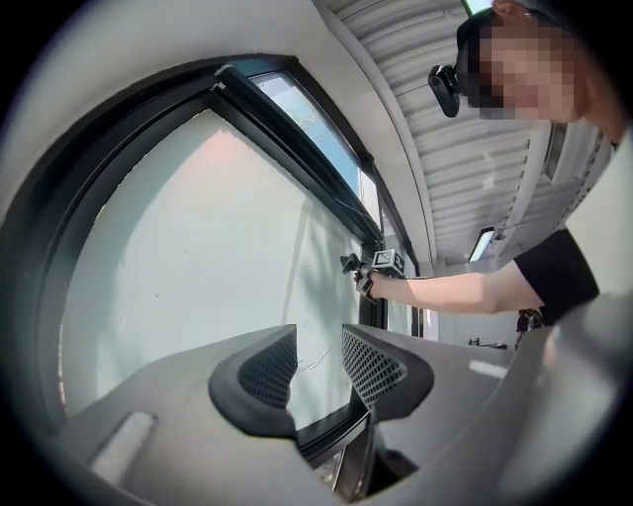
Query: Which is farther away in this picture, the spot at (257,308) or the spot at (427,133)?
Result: the spot at (427,133)
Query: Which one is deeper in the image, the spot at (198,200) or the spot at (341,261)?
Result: the spot at (341,261)
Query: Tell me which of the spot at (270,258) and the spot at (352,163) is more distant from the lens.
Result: the spot at (352,163)
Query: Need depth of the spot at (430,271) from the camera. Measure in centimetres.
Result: 270 centimeters
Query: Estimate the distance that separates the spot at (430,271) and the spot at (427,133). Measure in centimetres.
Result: 265 centimeters
